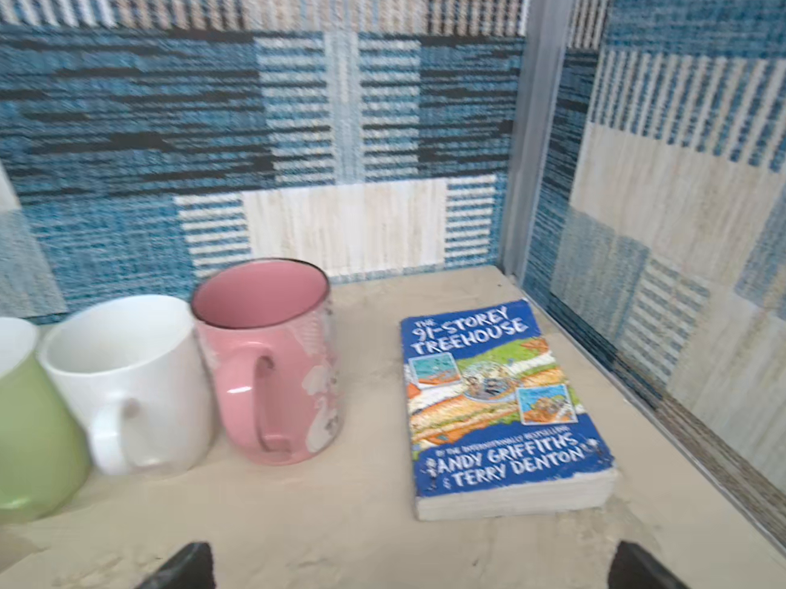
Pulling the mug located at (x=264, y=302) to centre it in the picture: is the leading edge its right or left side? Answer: Right
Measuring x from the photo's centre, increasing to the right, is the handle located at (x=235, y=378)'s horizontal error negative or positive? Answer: Negative
